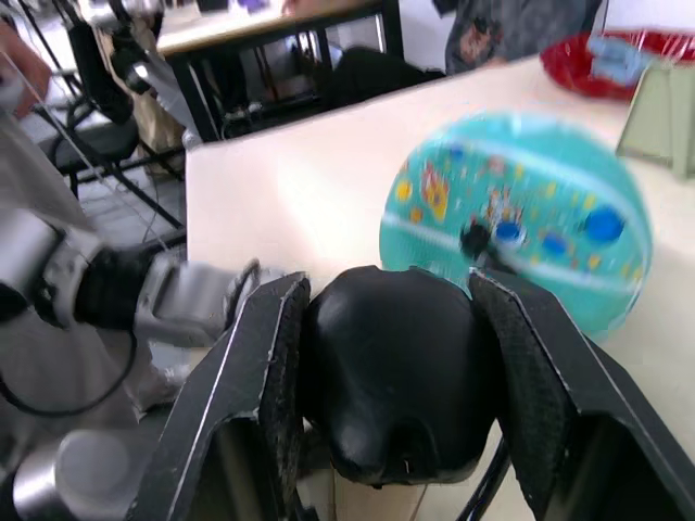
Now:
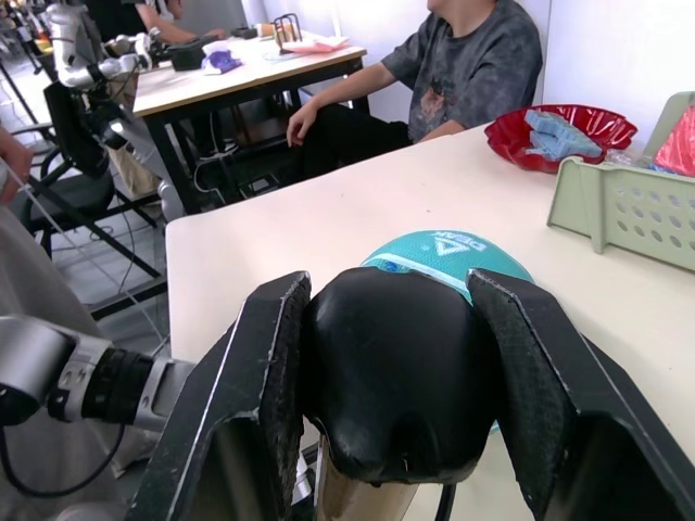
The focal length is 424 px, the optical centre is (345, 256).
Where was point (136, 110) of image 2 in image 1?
[160, 46]
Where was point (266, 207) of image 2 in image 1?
[294, 137]
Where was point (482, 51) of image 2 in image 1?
out of view
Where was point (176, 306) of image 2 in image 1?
[194, 230]
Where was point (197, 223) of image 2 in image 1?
[219, 153]
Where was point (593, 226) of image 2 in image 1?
[678, 148]
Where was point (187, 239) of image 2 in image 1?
[208, 166]
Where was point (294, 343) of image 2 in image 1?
on the gripper
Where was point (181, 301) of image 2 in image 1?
[200, 225]
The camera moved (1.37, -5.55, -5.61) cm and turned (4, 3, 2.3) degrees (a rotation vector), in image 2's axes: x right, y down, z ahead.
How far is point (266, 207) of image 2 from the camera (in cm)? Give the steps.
Same point in image 1: (294, 137)
Lens distortion: small
Corrected for the turn = (294, 137) rotated by (-4, -3, -2.3) degrees = (268, 170)
Parallax in y = 170 − 207 = -37 px
Pixels from centre = 170 − 256 = -86 px
Depth = (focal length × move down − pixels from centre × move ahead) / parallax = (424 × (-5.55) − (-86) × (-5.61)) / (-37) = (-2353.2 − 482.46) / (-37) = -2835.66 / (-37) = 76.6 cm
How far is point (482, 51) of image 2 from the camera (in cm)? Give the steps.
Same point in image 1: out of view, so can't triangulate
Estimated depth ≈ 101.1 cm
